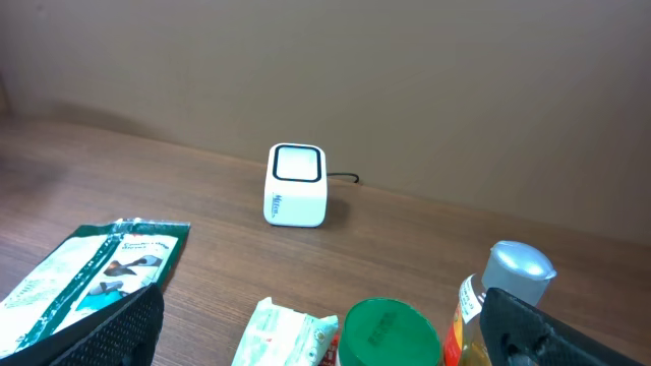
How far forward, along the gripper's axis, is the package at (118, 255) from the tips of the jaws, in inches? 8.6 inches.
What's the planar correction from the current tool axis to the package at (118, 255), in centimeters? 22.4 centimeters to the left, 15.0 centimeters down.
